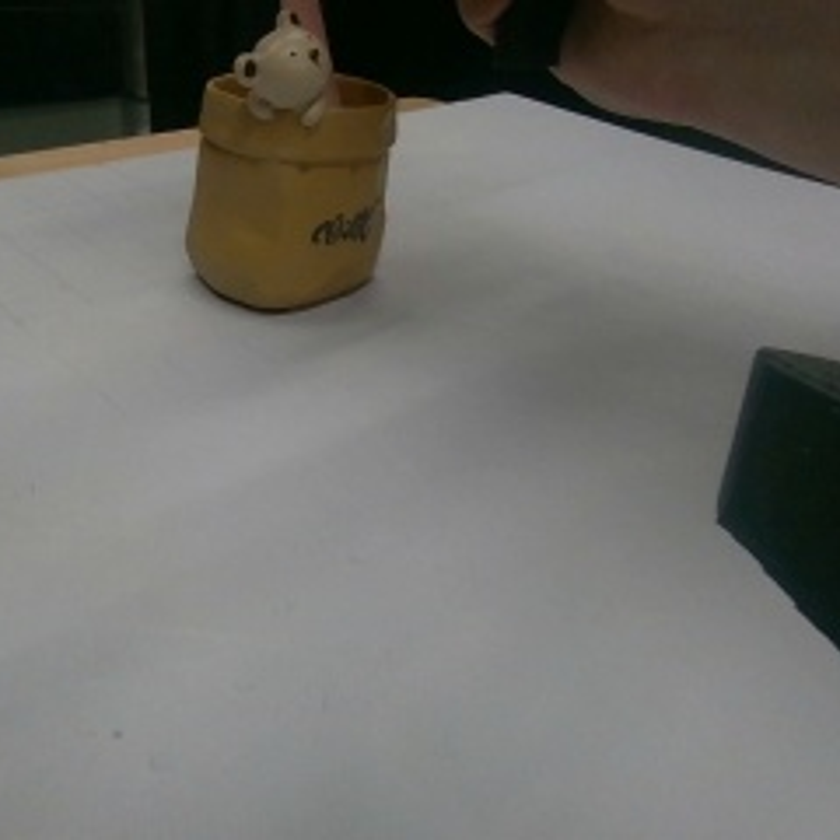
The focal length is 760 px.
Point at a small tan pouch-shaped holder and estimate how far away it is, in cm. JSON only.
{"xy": [285, 236], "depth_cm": 29.2}
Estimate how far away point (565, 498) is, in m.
0.227
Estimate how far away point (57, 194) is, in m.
0.401
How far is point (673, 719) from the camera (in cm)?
16.8
